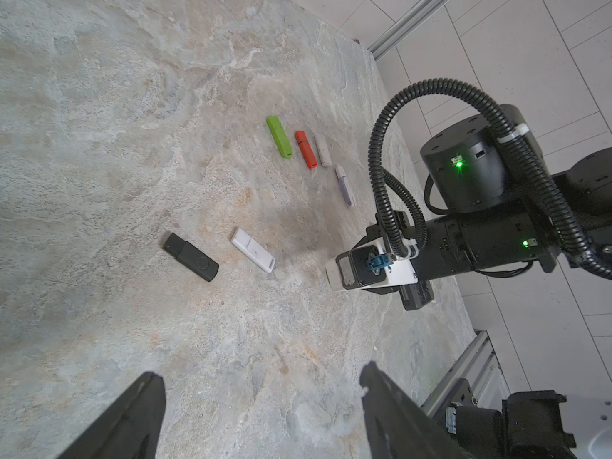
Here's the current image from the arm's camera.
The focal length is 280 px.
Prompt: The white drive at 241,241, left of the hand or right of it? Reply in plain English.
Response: Left.

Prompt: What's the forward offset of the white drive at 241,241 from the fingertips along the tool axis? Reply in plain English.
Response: Roughly 18.5 cm ahead of the tips.

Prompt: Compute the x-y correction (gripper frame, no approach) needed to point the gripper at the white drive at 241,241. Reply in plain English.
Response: Move 2.4 cm left and 5.9 cm down.

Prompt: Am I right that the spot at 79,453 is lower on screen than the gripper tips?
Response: Yes.

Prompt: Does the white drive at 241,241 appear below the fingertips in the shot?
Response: No.

